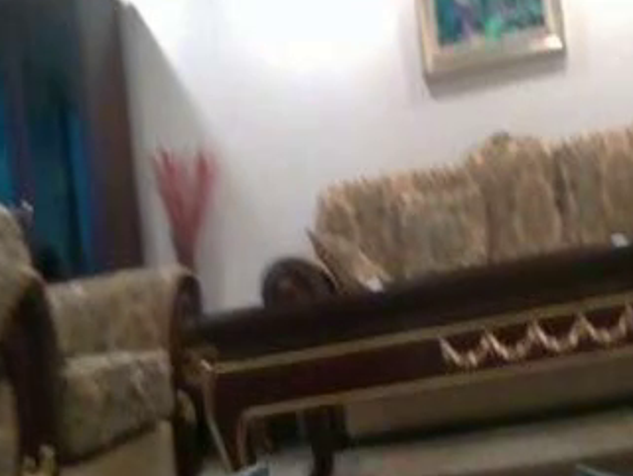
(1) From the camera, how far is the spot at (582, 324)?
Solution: About 1421 mm
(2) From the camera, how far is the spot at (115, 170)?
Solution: About 3789 mm
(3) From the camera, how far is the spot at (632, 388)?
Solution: About 2432 mm
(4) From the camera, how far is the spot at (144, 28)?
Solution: About 4044 mm
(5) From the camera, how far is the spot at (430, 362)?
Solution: About 1512 mm
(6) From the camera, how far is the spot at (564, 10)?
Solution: About 3412 mm
